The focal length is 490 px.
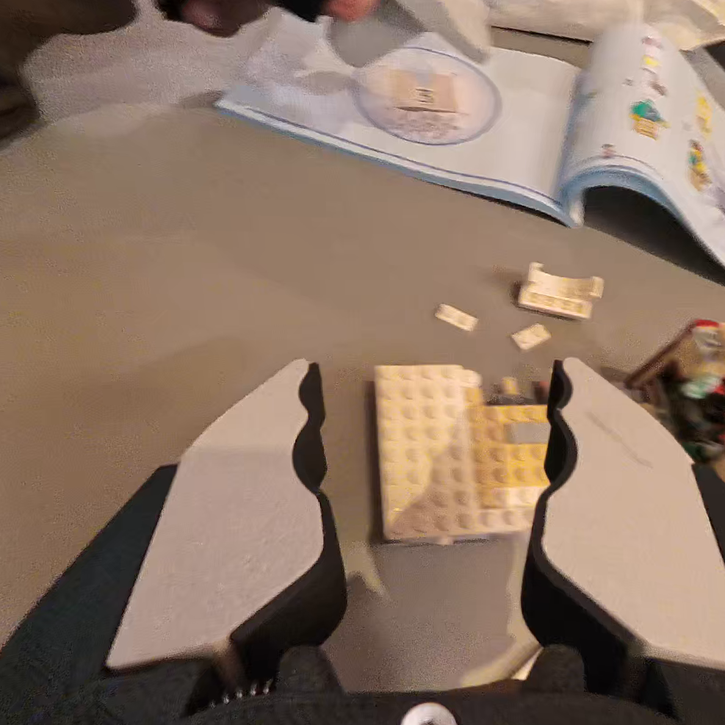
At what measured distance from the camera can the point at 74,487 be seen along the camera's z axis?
0.188 metres

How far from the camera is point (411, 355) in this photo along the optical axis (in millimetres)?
217

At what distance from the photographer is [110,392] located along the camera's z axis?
8.11 inches

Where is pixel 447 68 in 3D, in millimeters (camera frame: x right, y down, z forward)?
(56, -176, 305)

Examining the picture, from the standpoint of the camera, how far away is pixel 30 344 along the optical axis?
215 millimetres

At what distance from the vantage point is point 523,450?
17.5 centimetres

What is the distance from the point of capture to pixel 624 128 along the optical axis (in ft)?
0.752

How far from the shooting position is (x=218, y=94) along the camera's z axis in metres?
0.288

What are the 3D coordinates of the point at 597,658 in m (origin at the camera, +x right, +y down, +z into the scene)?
(0.032, 0.040, 0.059)

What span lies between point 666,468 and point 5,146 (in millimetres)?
303

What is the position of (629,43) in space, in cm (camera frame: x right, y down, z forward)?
(15.2, -17.7, 26.5)

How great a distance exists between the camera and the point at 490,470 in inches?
6.78

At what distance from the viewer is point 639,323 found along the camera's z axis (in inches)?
8.99
